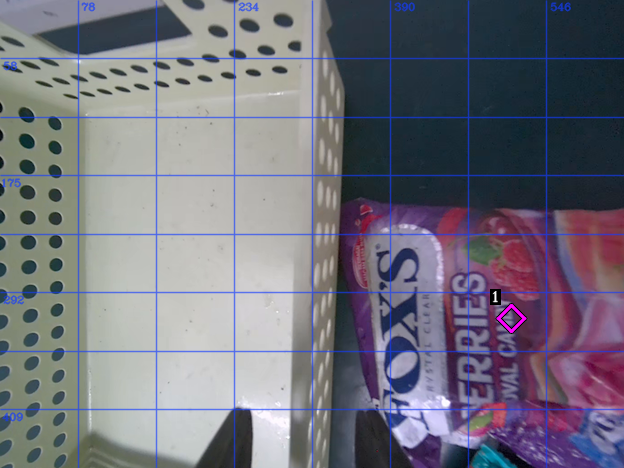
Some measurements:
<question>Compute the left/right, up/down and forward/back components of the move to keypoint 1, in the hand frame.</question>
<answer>7.8 cm to the right, then 1.8 cm up, then 2.9 cm forward</answer>
